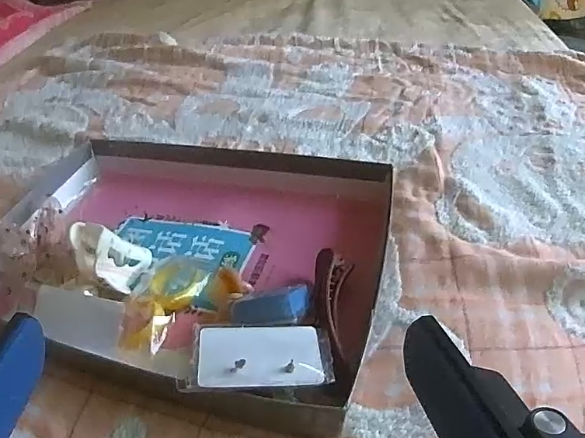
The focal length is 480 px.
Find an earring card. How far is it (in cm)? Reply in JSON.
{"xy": [259, 356], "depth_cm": 23.3}
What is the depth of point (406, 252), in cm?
33.5
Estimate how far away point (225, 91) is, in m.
0.611
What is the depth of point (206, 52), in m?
0.697
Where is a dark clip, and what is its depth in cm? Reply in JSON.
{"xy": [333, 285], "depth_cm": 29.3}
